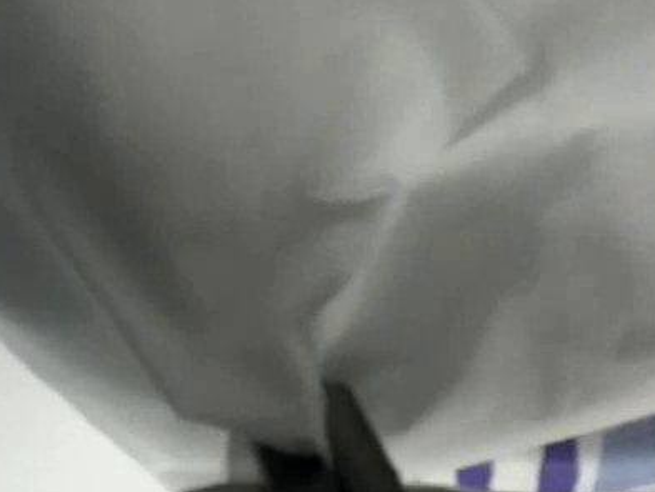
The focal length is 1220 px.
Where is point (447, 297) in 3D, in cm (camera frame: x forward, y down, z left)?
(17.1, 0.7, -1.5)

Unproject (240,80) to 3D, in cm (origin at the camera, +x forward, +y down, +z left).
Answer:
(16.4, -2.2, 1.2)

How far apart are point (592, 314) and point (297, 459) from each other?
0.051 metres

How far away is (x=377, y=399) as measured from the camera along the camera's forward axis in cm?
16.6

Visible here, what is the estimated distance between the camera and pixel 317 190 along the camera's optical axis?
16.6 centimetres

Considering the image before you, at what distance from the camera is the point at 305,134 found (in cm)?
16.6

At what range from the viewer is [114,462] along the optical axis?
210 mm

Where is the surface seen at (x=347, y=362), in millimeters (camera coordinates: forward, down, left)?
(166, 16, -2)

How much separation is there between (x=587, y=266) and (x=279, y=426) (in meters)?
0.050

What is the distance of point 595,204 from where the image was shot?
0.179 metres

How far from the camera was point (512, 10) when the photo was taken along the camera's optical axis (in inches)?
6.88

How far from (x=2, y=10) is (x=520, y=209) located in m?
0.075

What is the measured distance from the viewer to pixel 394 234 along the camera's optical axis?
0.170m

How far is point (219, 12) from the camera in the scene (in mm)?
164

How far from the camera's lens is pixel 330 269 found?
165mm
